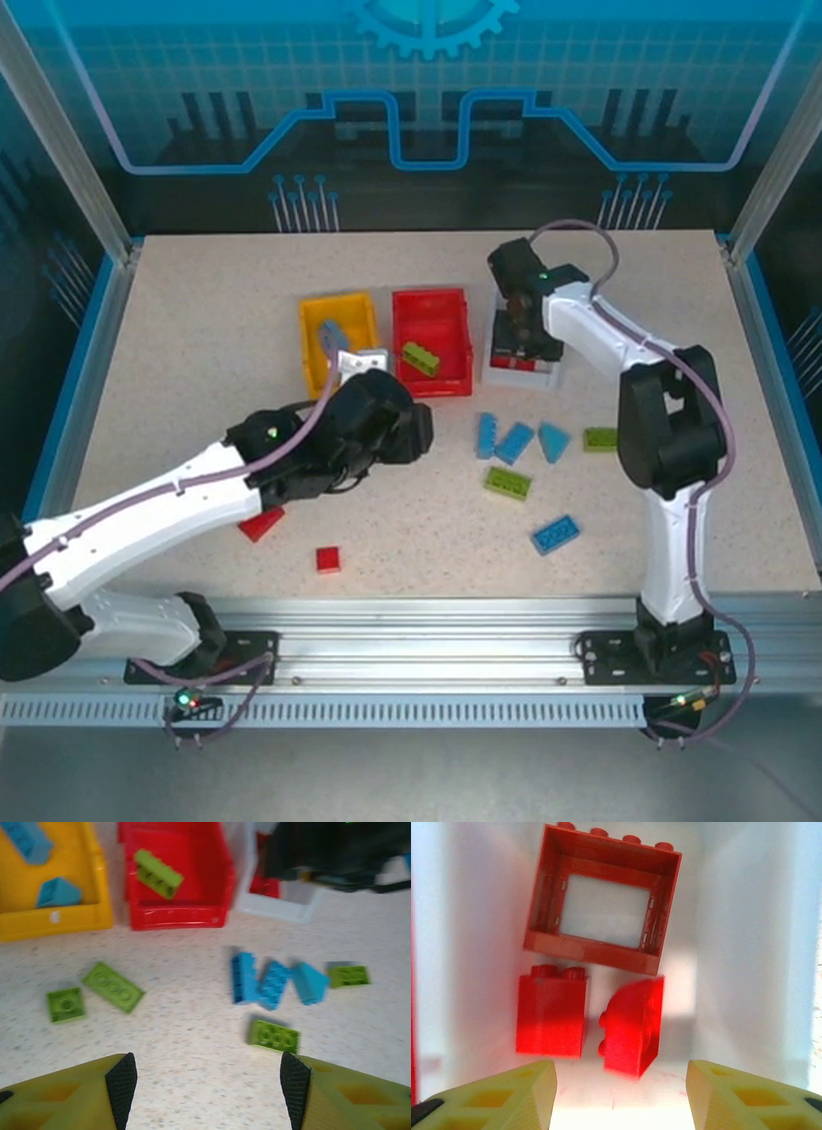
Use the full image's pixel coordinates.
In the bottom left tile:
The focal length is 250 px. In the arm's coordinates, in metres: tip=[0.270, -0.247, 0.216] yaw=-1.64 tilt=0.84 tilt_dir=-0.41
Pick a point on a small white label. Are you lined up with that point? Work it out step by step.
Small white label: at (55, 917)
Going straight down, the gripper lands at: (145, 1058)
Error right in the picture: about -0.105 m
Error up in the picture: about 0.135 m
Picture right, in the arm's axes = (cos(yaw), sin(yaw)) = (cos(-1.64), sin(-1.64)) = (-0.069, -0.998)
Picture up, in the arm's axes = (-sin(yaw), cos(yaw)) = (0.998, -0.069)
Move = error right * picture right + error up * picture up = -0.105 * (-0.069, -0.998) + 0.135 * (0.998, -0.069) = (0.142, 0.095) m
New position = tip + move = (0.270, -0.247) + (0.142, 0.095) = (0.412, -0.152) m
Distance to move = sqrt(0.142^2 + 0.095^2) = 0.171 m
Lined up (within 0.02 m)? 0.171 >= 0.02, so no
